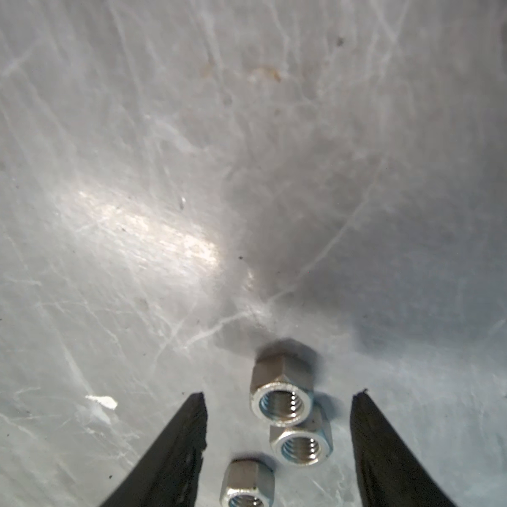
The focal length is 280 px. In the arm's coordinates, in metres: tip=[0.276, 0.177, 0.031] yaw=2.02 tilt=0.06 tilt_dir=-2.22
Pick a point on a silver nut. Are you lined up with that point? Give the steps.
Silver nut: at (249, 484)
Spot straight below the gripper: (282, 385)
Offset right in the picture ≈ -0.015 m
Offset up in the picture ≈ -0.063 m
Picture right, in the arm's axes = (cos(yaw), sin(yaw)) = (cos(2.02), sin(2.02)) = (-0.434, 0.901)
Picture up, in the arm's axes = (-sin(yaw), cos(yaw)) = (-0.901, -0.434)
Move = offset right × picture right + offset up × picture up = -0.015 × (-0.434, 0.901) + (-0.063) × (-0.901, -0.434) = (0.063, 0.014) m
New position = tip + move = (0.276, 0.177) + (0.063, 0.014) = (0.339, 0.191) m
Distance to move = √(0.063² + 0.014²) = 0.065 m
Lined up (within 0.02 m)? 0.065 ≥ 0.02, so no
